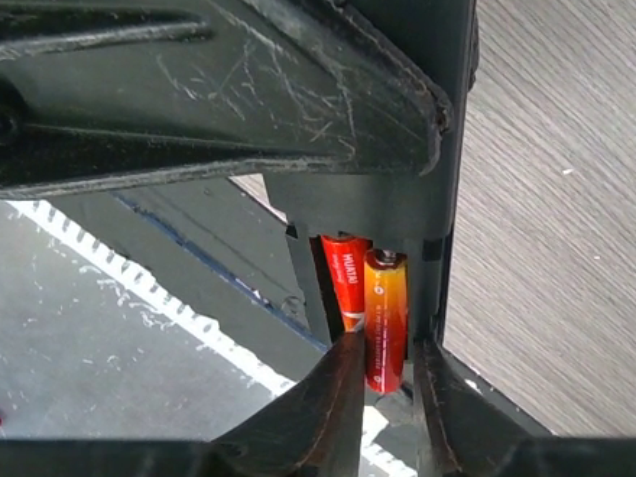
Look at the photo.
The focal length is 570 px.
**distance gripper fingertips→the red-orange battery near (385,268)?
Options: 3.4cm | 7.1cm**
3.4cm

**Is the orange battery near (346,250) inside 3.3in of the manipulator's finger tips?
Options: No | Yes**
Yes

